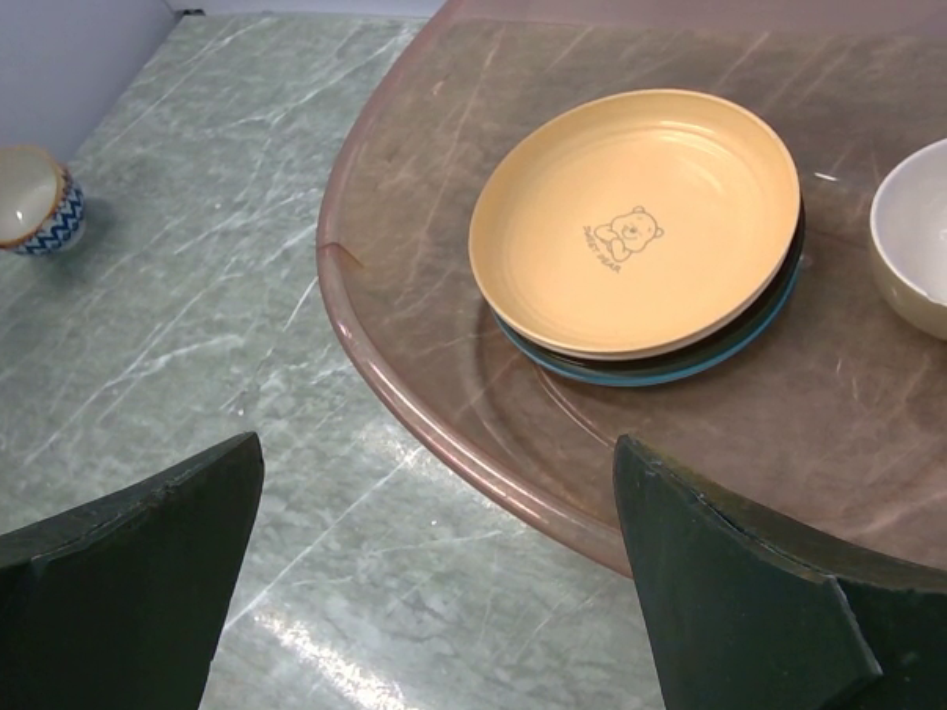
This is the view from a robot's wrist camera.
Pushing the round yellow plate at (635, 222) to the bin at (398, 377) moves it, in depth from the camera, closer
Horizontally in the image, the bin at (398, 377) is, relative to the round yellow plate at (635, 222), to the left.
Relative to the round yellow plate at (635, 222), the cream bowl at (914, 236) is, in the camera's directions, 0.125 m right, 0.026 m down and 0.080 m back.
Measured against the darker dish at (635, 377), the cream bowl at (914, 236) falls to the right in the image.
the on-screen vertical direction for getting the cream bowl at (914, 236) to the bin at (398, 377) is down
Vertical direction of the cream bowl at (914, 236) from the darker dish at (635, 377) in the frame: up
